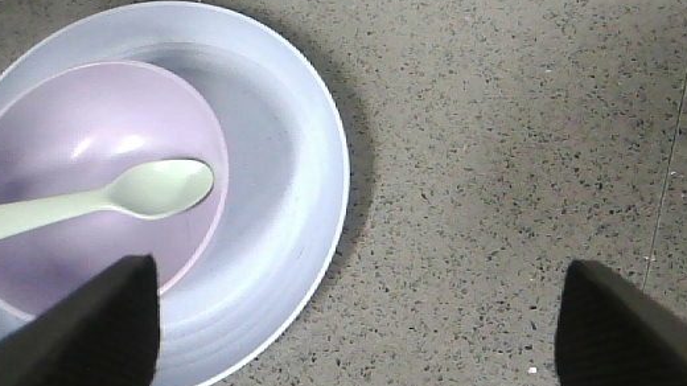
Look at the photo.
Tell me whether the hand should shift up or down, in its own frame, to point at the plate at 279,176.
down
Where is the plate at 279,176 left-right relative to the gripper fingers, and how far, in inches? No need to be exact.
left: 2
